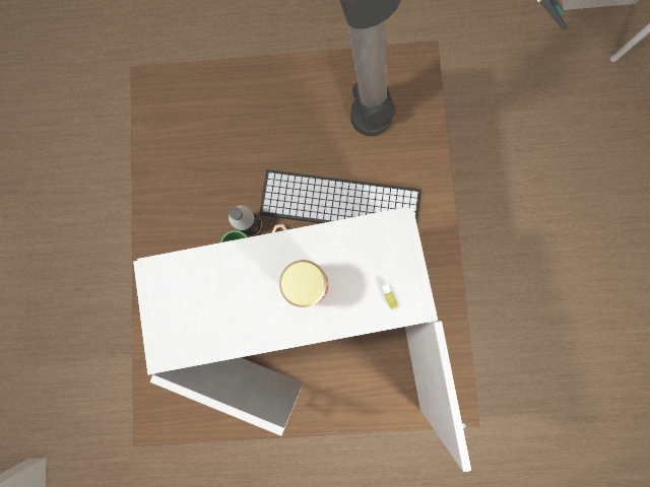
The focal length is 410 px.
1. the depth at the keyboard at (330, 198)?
112.6cm
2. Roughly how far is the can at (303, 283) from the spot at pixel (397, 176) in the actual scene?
61.7cm
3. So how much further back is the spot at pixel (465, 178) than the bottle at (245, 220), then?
74.7cm
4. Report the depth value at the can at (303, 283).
63.2cm
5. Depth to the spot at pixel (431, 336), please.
76.9cm
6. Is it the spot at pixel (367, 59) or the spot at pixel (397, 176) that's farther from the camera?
the spot at pixel (397, 176)
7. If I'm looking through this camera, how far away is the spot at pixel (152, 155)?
117.8cm
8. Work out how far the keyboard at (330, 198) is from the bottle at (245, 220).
25.5cm
